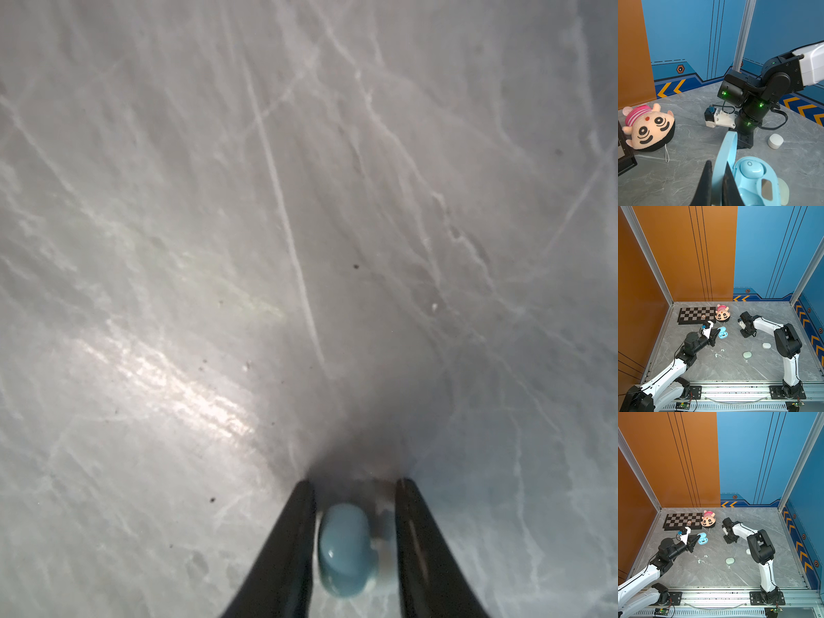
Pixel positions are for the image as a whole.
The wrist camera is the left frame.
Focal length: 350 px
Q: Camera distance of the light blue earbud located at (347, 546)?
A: Roughly 9.1 cm.
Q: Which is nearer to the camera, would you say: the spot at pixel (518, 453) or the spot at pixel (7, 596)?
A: The spot at pixel (518, 453).
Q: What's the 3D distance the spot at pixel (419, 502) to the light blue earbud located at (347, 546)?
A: Roughly 2.4 cm.
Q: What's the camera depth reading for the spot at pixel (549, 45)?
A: Roughly 6.6 cm.
